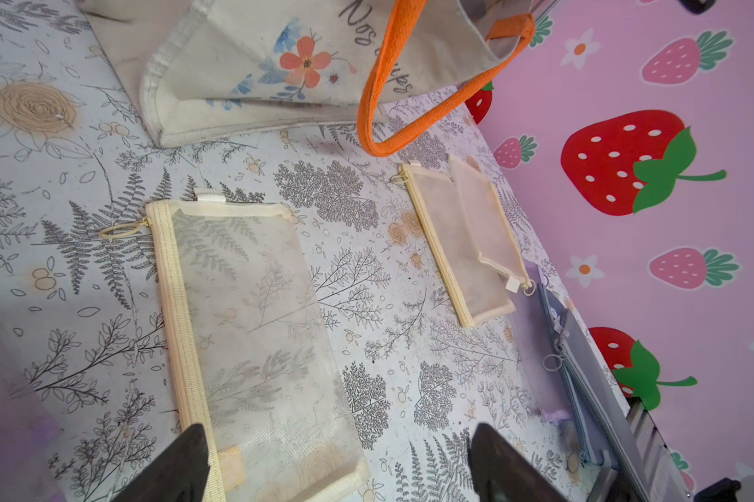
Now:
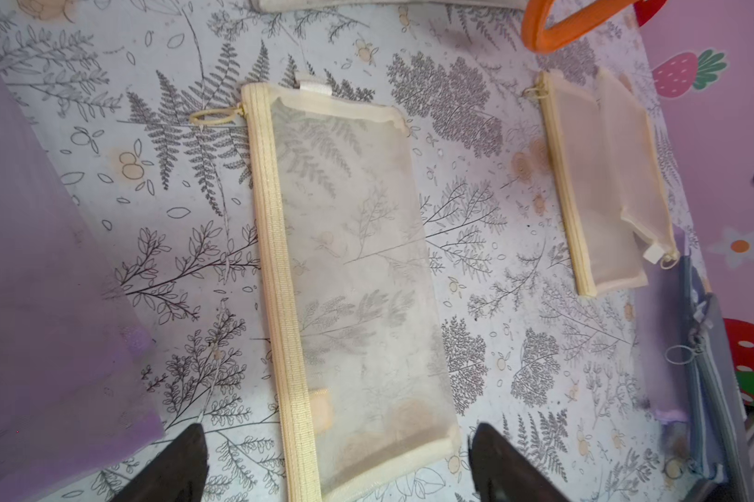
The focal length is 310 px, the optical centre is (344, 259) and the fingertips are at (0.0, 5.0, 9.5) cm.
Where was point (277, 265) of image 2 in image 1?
[183, 343]
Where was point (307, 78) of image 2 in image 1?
[205, 191]
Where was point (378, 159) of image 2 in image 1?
[272, 244]
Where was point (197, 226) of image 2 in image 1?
[106, 321]
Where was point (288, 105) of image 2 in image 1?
[188, 213]
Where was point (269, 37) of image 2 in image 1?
[170, 164]
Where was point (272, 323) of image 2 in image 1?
[179, 394]
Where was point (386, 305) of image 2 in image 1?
[289, 362]
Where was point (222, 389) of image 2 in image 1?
[132, 464]
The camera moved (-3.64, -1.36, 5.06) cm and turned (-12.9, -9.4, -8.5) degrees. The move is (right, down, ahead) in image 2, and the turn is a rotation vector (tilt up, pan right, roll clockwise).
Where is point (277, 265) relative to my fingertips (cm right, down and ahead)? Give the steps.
Same point in image 1: (183, 343)
Lens distortion: small
With the camera's turn undone = (183, 343) rotated by (12.9, 9.4, 8.5) degrees = (242, 250)
Parallax in x = 242 − 277 = -35 px
Pixels from centre = 242 − 344 = -102 px
Depth = (focal length × move right − pixels from centre × move ahead) / parallax = (310 × (-3.64) − (-102) × 5.06) / (-35) = (-1128.4 − (-516.12)) / (-35) = -612.28 / (-35) = 17.5 cm
Right of the camera = (x − centre x) × depth / focal length = (277 − 344) × 17.5 / 310 = -3.8 cm
Down from the camera = (y − centre y) × depth / focal length = (265 − 259) × 17.5 / 310 = 0.3 cm
From the fingertips = (right, down, depth) − fingertips = (-3.8, 0.3, 17.5) − (0.0, 5.0, 9.5) = (-3.8, -4.7, 8.0) cm
Between the fingers? no
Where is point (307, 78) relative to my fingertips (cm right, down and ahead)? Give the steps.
Same point in image 1: (205, 191)
Lens distortion: small
With the camera's turn undone = (205, 191) rotated by (12.9, 9.4, 8.5) degrees = (270, 102)
Parallax in x = 270 − 307 = -37 px
Pixels from centre = 270 − 344 = -74 px
Depth = (focal length × move right − pixels from centre × move ahead) / parallax = (310 × (-3.64) − (-74) × 5.06) / (-37) = (-1128.4 − (-374.44)) / (-37) = -753.96 / (-37) = 20.4 cm
Right of the camera ≈ -2.4 cm
Down from the camera ≈ -11.2 cm
From the fingertips = (right, down, depth) − fingertips = (-2.4, -11.2, 20.4) − (0.0, 5.0, 9.5) = (-2.4, -16.2, 10.9) cm
Between the fingers? no
